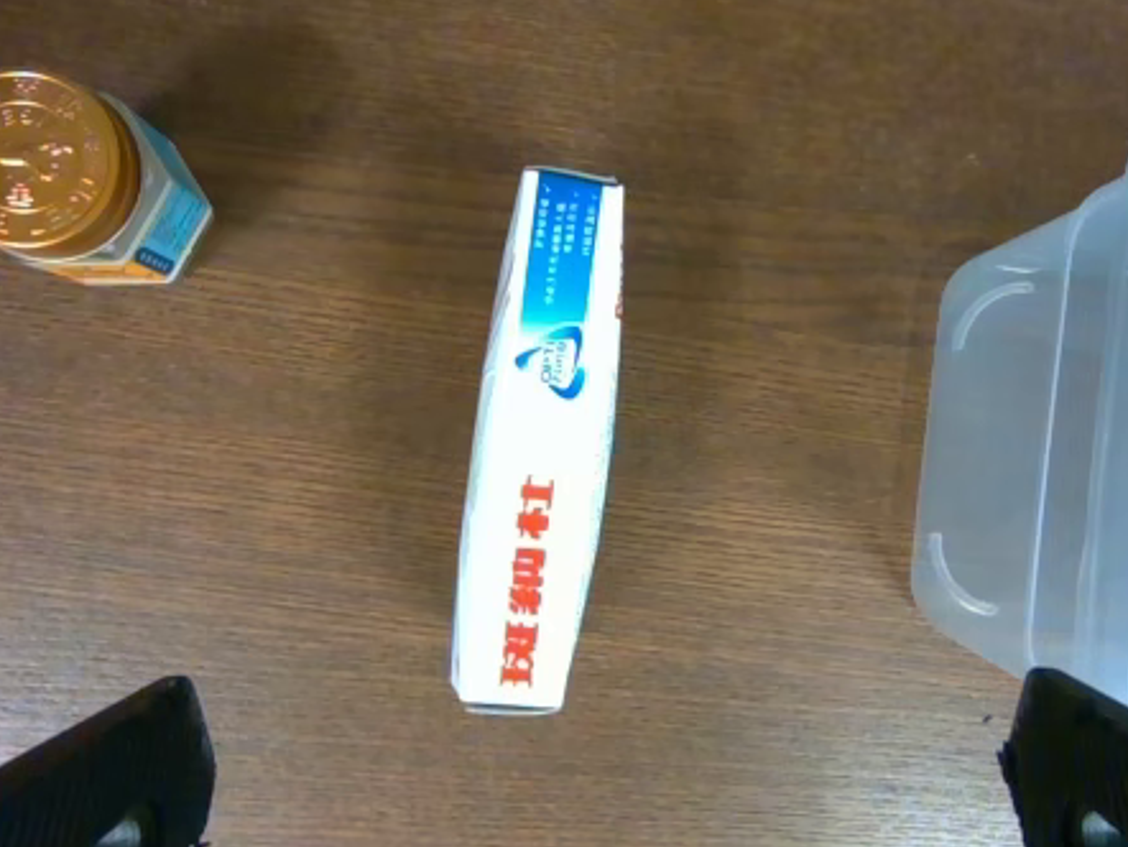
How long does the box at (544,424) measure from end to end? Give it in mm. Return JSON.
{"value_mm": 122}
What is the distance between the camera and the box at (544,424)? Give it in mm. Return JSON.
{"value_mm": 187}
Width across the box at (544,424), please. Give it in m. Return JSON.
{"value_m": 0.030}
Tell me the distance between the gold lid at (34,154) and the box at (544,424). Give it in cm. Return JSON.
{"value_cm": 12.2}
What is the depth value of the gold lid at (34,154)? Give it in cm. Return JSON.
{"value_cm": 17.3}
